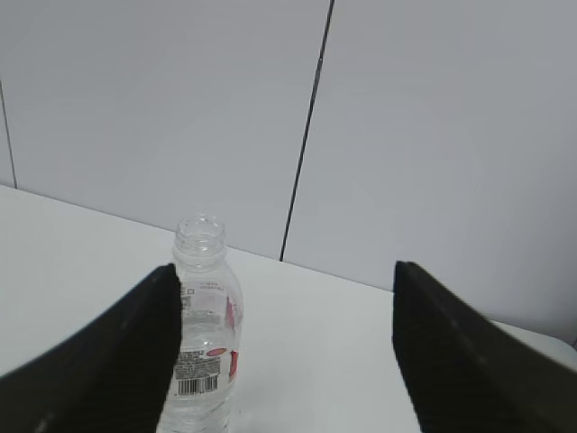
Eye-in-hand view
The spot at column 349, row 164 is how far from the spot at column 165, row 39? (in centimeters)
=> 23.5 centimeters
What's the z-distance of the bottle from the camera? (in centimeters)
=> 27.0 centimeters
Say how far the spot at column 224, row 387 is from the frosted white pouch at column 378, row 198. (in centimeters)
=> The camera can't see the frosted white pouch from here.
